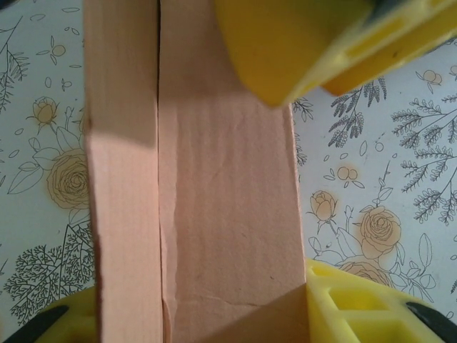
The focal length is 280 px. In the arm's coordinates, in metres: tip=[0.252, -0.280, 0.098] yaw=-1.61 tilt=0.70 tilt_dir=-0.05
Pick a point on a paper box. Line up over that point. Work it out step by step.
Paper box: pixel (228, 215)
Where the gripper would land: (236, 273)
Offset right in the picture: about -0.002 m
Offset up in the picture: about 0.017 m
Picture right, in the arm's axes = (cos(yaw), sin(yaw)) = (cos(-1.61), sin(-1.61)) = (-0.039, -0.999)
Picture up, in the arm's axes = (-sin(yaw), cos(yaw)) = (0.999, -0.039)
Move = offset right * picture right + offset up * picture up = -0.002 * (-0.039, -0.999) + 0.017 * (0.999, -0.039) = (0.017, 0.001) m
Goal = tip + move = (0.252, -0.280) + (0.017, 0.001) = (0.269, -0.279) m
Distance to move = sqrt(0.017^2 + 0.001^2) = 0.017 m
Lined up before moving (within 0.02 m)? 0.017 < 0.02, so yes
